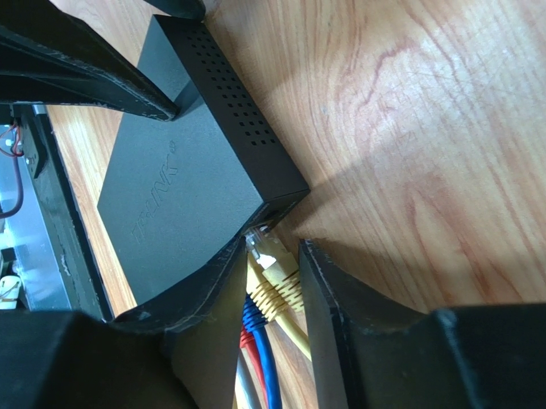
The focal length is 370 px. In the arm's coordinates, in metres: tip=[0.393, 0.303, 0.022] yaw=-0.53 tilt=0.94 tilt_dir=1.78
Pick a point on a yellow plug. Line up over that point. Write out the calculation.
Yellow plug: at (270, 268)
Going straight down, the gripper lands at: (277, 245)
Gap right in the image ≈ -0.002 m
Gap up in the image ≈ -0.009 m
Image right, in the arm's axes = (cos(yaw), sin(yaw)) = (cos(-0.53), sin(-0.53)) = (0.863, -0.506)
Image up, in the arm's axes = (-sin(yaw), cos(yaw)) = (0.506, 0.863)
Move = gap right × image right + gap up × image up = -0.002 × (0.863, -0.506) + (-0.009) × (0.506, 0.863) = (-0.006, -0.007) m
Target = tip + move = (0.393, 0.303) + (-0.006, -0.007) = (0.387, 0.296) m
Length of the move = √((-0.006)² + (-0.007)²) = 0.009 m
Lined up before the move (within 0.02 m)? 0.009 < 0.02, so yes
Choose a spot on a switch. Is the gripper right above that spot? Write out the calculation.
Switch: at (176, 188)
Going straight down, the gripper lands at: (277, 245)
Gap right in the image ≈ -0.054 m
Gap up in the image ≈ 0.018 m
Image right, in the arm's axes = (cos(yaw), sin(yaw)) = (cos(-0.53), sin(-0.53)) = (0.863, -0.506)
Image up, in the arm's axes = (-sin(yaw), cos(yaw)) = (0.506, 0.863)
Move = gap right × image right + gap up × image up = -0.054 × (0.863, -0.506) + 0.018 × (0.506, 0.863) = (-0.037, 0.043) m
Target = tip + move = (0.393, 0.303) + (-0.037, 0.043) = (0.356, 0.346) m
Length of the move = √((-0.037)² + 0.043²) = 0.057 m
Lined up (within 0.02 m)? 0.057 ≥ 0.02, so no
